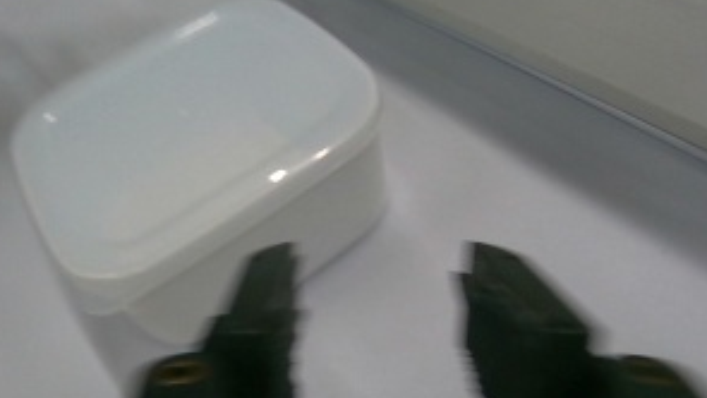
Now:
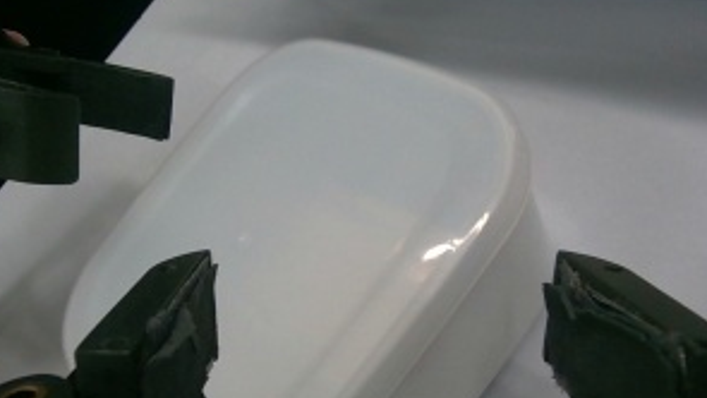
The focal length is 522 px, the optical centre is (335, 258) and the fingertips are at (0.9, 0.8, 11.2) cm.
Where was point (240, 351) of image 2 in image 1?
[147, 183]
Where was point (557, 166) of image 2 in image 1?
[408, 150]
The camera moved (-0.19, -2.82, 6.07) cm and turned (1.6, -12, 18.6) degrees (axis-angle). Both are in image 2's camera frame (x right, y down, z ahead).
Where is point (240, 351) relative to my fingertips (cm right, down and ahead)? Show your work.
Same point in image 1: (147, 183)
Lens distortion: small
With the camera's turn undone = (147, 183) rotated by (-1.6, 12, -18.6) degrees = (251, 244)
Disparity in y = 244 - 351 = -107 px
Pixels from centre = 244 - 258 = -14 px
Depth = (focal length * move down - pixels from centre * move ahead) / disparity = (522 * (-2.82) - (-14) * 6.07) / (-107) = (-1472.04 - (-84.98)) / (-107) = -1387.06 / (-107) = 13.0 cm
Right of the camera = (x - centre x) * depth / focal length = (240 - 335) * 13.0 / 522 = -2.4 cm
Down from the camera = (y - centre y) * depth / focal length = (351 - 258) * 13.0 / 522 = 2.3 cm
Offset = (right, down, depth) - fingertips = (-2.4, 2.3, 13.0) - (0.9, 0.8, 11.2) = (-3.3, 1.5, 1.8) cm
Would the fingertips close on that exact spot? no
